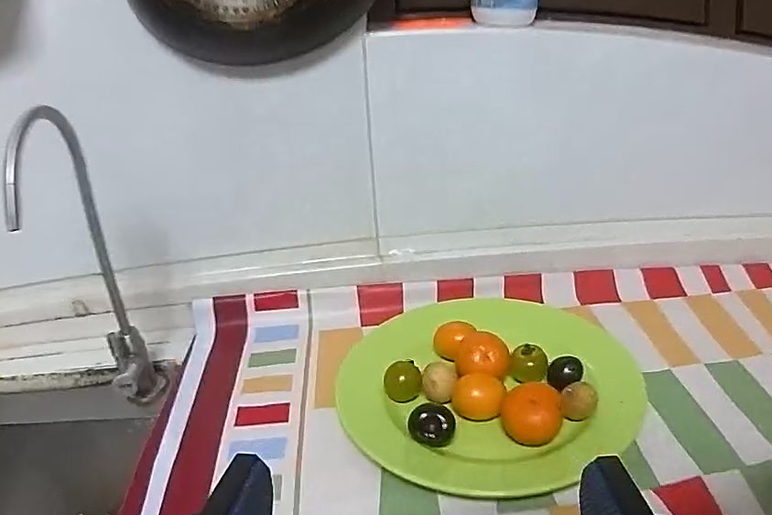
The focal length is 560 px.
What is the distance between the camera and the orange at (531,415)? Roughly is fine.
around 343 mm
How wide must the gripper open to fit around the orange at (531,415)? Roughly is fine.
around 40 mm
Taking depth into account, what's the distance between the orange at (531,415) and the green plate at (485,465)? Roughly is fine.
around 42 mm
Estimate the camera's range to the green plate. Roughly is fine.
around 333 mm
